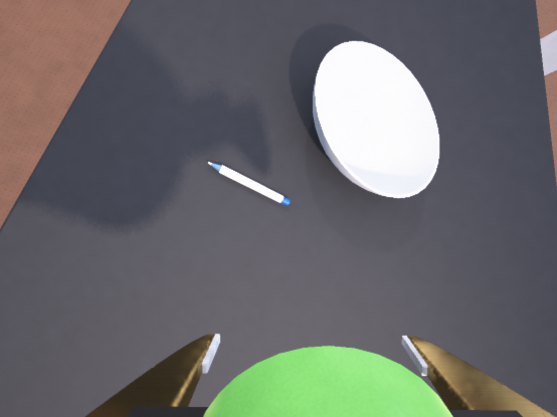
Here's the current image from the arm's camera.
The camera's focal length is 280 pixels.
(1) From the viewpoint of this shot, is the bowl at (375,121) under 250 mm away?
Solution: no
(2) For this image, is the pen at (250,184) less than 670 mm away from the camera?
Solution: yes
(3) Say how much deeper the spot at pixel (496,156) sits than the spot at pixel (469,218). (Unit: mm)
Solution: 73
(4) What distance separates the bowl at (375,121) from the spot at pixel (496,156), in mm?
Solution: 301
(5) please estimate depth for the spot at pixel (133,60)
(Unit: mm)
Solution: 254
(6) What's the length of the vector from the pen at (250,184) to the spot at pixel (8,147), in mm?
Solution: 1058
